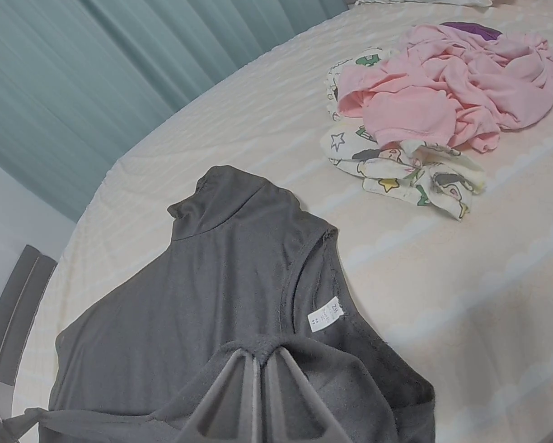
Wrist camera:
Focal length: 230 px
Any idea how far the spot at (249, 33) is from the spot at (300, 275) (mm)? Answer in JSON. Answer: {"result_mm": 1485}
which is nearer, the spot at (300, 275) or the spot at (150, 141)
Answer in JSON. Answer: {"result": "spot at (300, 275)"}
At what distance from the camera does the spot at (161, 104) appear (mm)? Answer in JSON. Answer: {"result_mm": 1362}
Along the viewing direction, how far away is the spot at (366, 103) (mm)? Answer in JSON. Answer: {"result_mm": 271}
